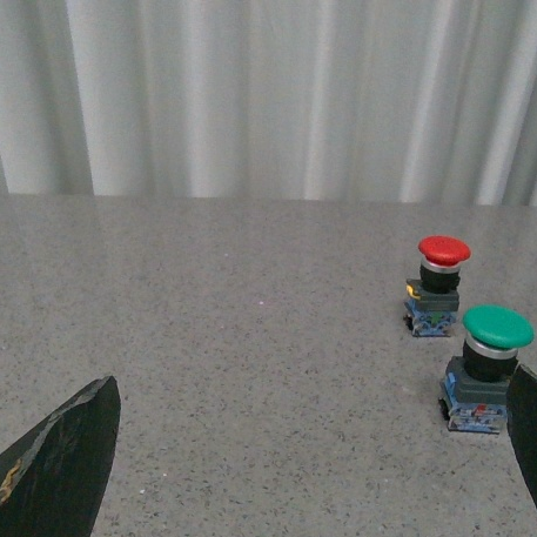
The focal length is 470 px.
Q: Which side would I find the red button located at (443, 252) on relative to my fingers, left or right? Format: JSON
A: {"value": "right"}
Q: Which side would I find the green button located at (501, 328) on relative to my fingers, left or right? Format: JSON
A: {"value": "right"}
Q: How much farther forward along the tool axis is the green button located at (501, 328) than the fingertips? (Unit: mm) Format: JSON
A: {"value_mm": 131}
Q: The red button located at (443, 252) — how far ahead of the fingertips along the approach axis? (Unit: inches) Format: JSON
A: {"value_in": 9}
